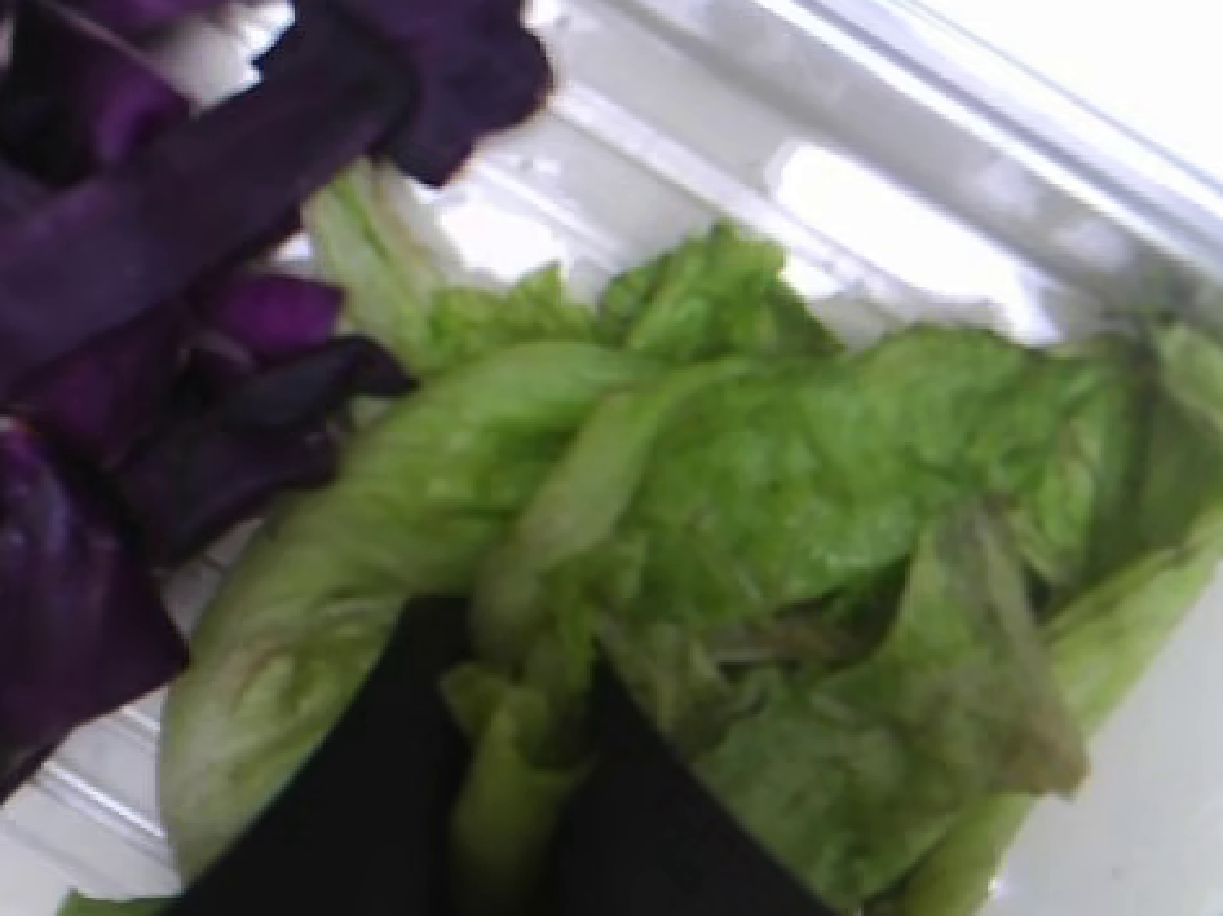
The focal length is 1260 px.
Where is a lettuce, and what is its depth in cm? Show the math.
Position in the image: (751, 523)
Edge pixels: (280, 523), (1148, 664)
Apparent span = sqrt((1148 - 280)^2 + (664 - 523)^2) = 879 px
Physical span ≈ 8.5 cm
Distance = focal length * physical span / apparent span = 1260 * 8.5 / 879 = 12.2 cm
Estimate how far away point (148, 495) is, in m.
0.126
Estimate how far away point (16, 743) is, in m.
0.130
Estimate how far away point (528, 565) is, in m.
0.106
